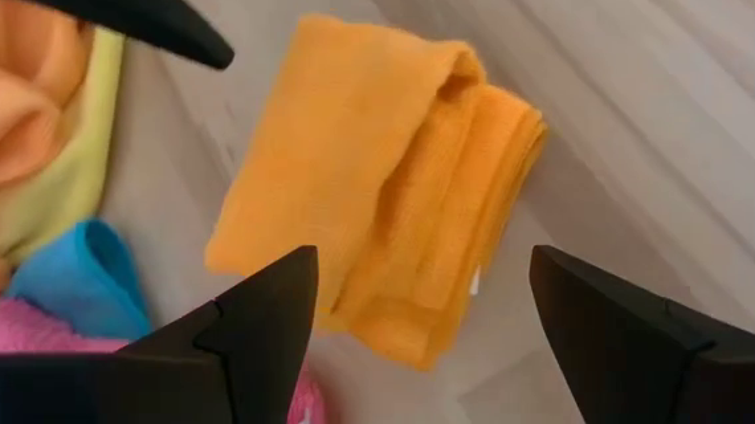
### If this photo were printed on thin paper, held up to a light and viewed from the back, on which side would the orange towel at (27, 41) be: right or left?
Right

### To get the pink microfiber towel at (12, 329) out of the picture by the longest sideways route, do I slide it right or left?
Right

